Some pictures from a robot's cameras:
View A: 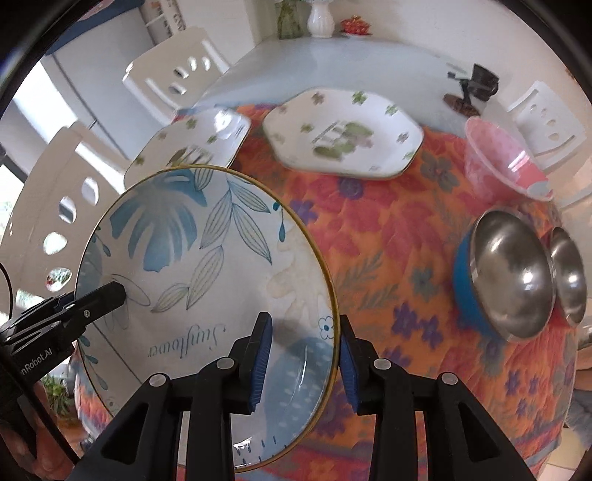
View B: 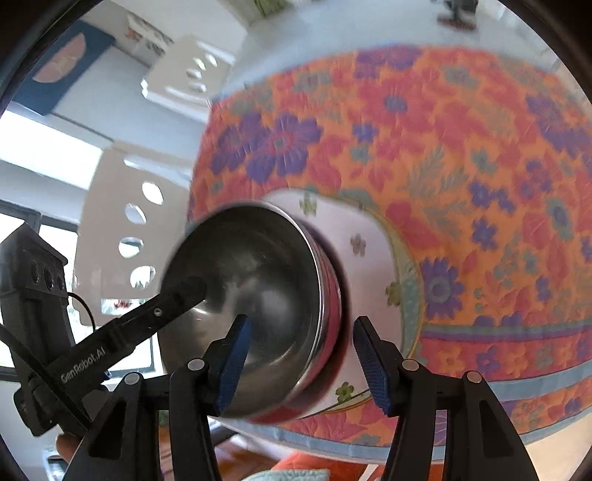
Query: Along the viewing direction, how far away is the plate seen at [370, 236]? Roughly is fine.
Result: 16 centimetres
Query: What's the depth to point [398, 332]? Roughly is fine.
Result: 14 centimetres
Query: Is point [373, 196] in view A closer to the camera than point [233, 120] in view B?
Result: yes
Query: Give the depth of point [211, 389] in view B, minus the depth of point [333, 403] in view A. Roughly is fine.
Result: -9 centimetres
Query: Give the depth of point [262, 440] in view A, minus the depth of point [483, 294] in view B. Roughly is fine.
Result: -5 centimetres
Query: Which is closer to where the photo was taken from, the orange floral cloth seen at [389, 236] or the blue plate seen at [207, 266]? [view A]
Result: the blue plate
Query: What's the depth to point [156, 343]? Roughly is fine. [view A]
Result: 13 centimetres
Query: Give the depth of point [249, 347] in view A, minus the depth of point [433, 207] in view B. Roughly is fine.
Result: -9 centimetres
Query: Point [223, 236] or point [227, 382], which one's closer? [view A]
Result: point [227, 382]
